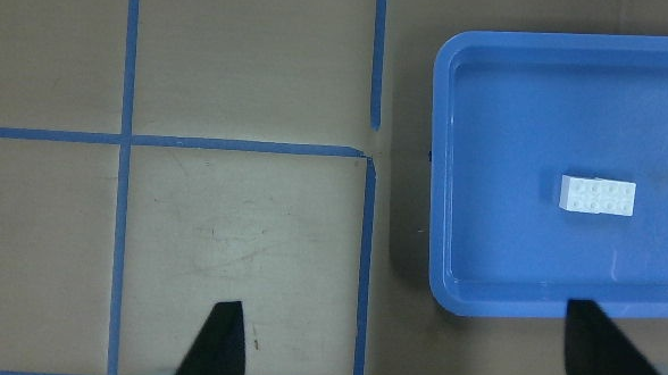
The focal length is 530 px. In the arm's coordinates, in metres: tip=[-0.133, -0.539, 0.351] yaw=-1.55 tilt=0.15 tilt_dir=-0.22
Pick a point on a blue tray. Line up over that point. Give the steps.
Blue tray: at (534, 108)
Spot straight below the gripper: (369, 186)
Gap right in the image ≈ 0.165 m
Gap up in the image ≈ 0.074 m
Image right, in the arm's axes = (cos(yaw), sin(yaw)) = (cos(-1.55), sin(-1.55)) = (0.021, -1.000)
Image up, in the arm's axes = (-sin(yaw), cos(yaw)) = (1.000, 0.021)
Move = gap right · image right + gap up · image up = 0.165 · (0.021, -1.000) + 0.074 · (1.000, 0.021) = (0.077, -0.163) m
Target = tip + move = (-0.133, -0.539) + (0.077, -0.163) = (-0.056, -0.702) m
Length of the move = √(0.077² + (-0.163)²) = 0.180 m
Lined up before the move (within 0.02 m)? 0.180 ≥ 0.02, so no
